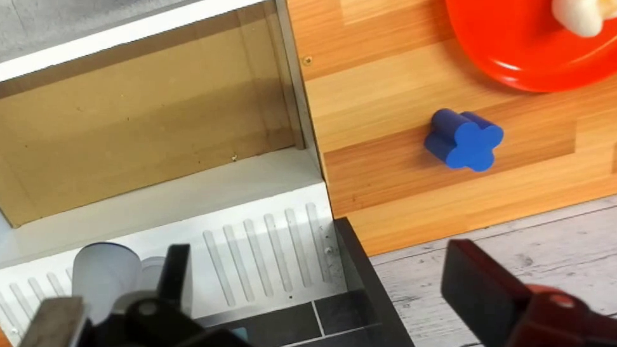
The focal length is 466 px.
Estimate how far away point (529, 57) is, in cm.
33.3
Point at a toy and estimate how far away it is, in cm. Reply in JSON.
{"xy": [583, 8], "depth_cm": 29.4}
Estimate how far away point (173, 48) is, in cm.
41.8
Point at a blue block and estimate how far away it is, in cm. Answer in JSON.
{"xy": [467, 141], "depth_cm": 32.9}
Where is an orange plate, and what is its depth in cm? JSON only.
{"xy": [520, 52], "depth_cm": 33.1}
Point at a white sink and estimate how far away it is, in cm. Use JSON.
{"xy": [86, 48], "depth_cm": 33.7}
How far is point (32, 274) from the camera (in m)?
0.413
